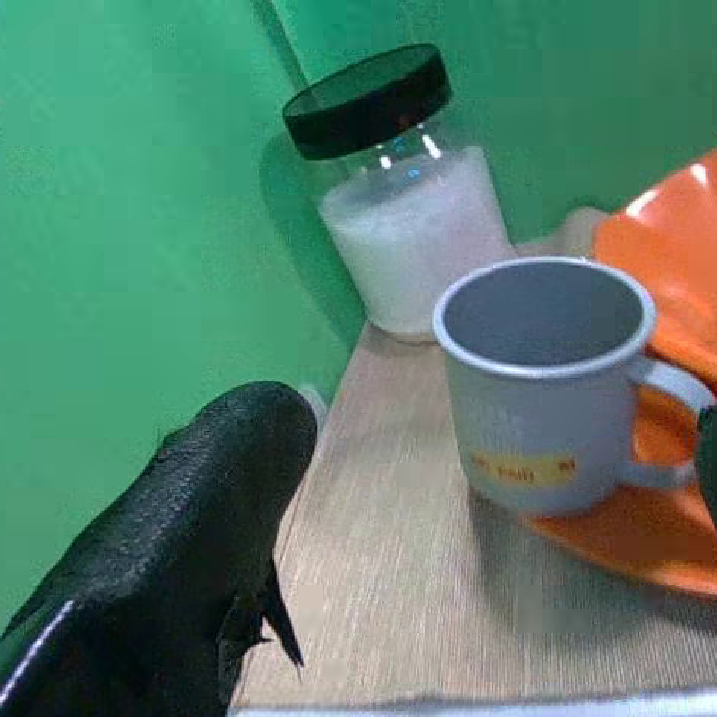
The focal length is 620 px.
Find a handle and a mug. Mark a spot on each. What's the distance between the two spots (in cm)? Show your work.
Handle: pixel (646, 372), depth ≈ 20.4 cm
Mug: pixel (544, 335), depth ≈ 26.4 cm
Offset across the image ≈ 2.8 cm
Depth offset = 26.4 - 20.4 = 6.0 cm
Total distance = sqrt(offset across the image^2 + depth offset^2) = sqrt(2.8^2 + 6.0^2) = 6.6 cm
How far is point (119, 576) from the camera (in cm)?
5.8
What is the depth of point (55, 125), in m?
0.239
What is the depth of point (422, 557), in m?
0.273
